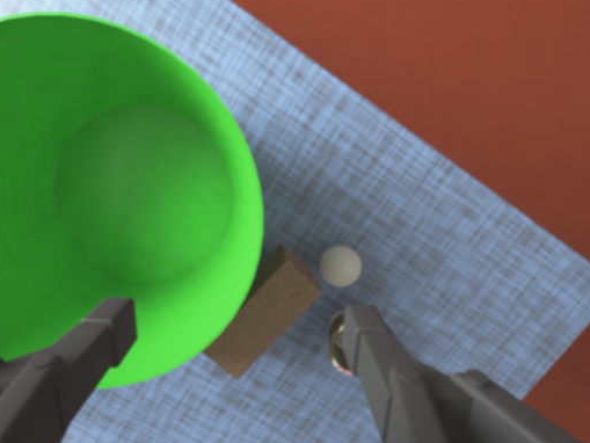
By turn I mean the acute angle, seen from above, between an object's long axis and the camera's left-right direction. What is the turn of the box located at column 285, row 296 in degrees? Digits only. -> 47
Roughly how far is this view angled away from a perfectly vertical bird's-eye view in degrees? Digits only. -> 12
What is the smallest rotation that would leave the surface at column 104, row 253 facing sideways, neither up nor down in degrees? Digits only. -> 90
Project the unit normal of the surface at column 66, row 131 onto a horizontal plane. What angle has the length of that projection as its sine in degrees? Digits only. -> 76
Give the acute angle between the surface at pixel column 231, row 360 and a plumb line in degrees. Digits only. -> 90
